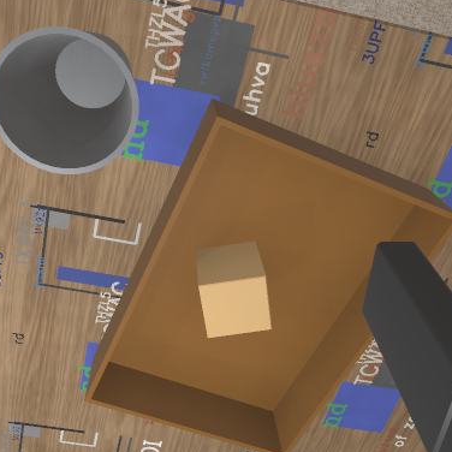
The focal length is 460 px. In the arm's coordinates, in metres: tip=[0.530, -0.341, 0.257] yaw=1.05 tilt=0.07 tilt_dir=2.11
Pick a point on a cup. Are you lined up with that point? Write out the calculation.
Cup: pixel (64, 99)
Where the gripper would land: (163, 86)
Error right in the image: about -0.059 m
Error up in the image: about -0.006 m
Image right, in the arm's axes = (cos(yaw), sin(yaw)) = (cos(1.05), sin(1.05)) = (0.498, 0.867)
Image up, in the arm's axes = (-sin(yaw), cos(yaw)) = (-0.867, 0.498)
Move = error right * image right + error up * image up = -0.059 * (0.498, 0.867) + (-0.006) * (-0.867, 0.498) = (-0.024, -0.054) m
Goal = tip + move = (0.530, -0.341) + (-0.024, -0.054) = (0.506, -0.395) m
Length of the move = sqrt((-0.024)^2 + (-0.054)^2) = 0.059 m
Lined up (within 0.02 m)? 0.059 >= 0.02, so no
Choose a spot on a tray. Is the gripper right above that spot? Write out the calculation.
Tray: pixel (303, 267)
Where the gripper would land: (163, 86)
Error right in the image: about 0.100 m
Error up in the image: about -0.130 m
Image right, in the arm's axes = (cos(yaw), sin(yaw)) = (cos(1.05), sin(1.05)) = (0.498, 0.867)
Image up, in the arm's axes = (-sin(yaw), cos(yaw)) = (-0.867, 0.498)
Move = error right * image right + error up * image up = 0.100 * (0.498, 0.867) + (-0.130) * (-0.867, 0.498) = (0.163, 0.022) m
Goal = tip + move = (0.530, -0.341) + (0.163, 0.022) = (0.693, -0.319) m
Length of the move = sqrt(0.163^2 + 0.022^2) = 0.164 m
Lined up (within 0.02 m)? 0.164 >= 0.02, so no
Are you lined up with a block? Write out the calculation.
Block: pixel (232, 290)
Where the gripper would land: (163, 86)
Error right in the image: about 0.043 m
Error up in the image: about -0.118 m
Image right, in the arm's axes = (cos(yaw), sin(yaw)) = (cos(1.05), sin(1.05)) = (0.498, 0.867)
Image up, in the arm's axes = (-sin(yaw), cos(yaw)) = (-0.867, 0.498)
Move = error right * image right + error up * image up = 0.043 * (0.498, 0.867) + (-0.118) * (-0.867, 0.498) = (0.124, -0.021) m
Goal = tip + move = (0.530, -0.341) + (0.124, -0.021) = (0.654, -0.362) m
Length of the move = sqrt(0.124^2 + (-0.021)^2) = 0.126 m
Lined up (within 0.02 m)? 0.126 >= 0.02, so no
